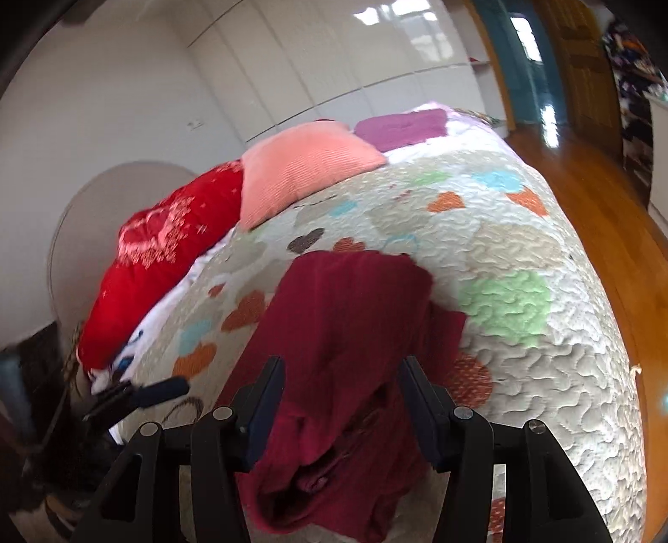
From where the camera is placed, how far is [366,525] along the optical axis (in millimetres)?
119

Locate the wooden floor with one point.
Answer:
[607, 249]

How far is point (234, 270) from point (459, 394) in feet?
1.53

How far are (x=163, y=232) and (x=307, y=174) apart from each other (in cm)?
45.1

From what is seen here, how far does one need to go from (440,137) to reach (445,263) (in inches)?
22.30

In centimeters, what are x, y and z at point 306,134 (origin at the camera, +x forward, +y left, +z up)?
(63.6, 7.3, 36.5)

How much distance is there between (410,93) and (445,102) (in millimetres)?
275

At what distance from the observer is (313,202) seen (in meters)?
0.61

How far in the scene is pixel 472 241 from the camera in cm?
30.3

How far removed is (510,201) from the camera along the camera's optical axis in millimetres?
330

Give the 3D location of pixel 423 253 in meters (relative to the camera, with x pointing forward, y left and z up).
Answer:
(0.326, -0.113, 0.025)

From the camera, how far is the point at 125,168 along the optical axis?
3.803 ft

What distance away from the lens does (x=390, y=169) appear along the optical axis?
60.0 cm

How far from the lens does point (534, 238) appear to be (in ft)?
0.85

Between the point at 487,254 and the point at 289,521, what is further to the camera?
the point at 487,254

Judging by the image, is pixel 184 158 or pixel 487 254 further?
pixel 184 158

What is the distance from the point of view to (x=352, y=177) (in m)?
0.65

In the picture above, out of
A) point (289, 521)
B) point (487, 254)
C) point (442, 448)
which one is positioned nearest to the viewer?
point (442, 448)
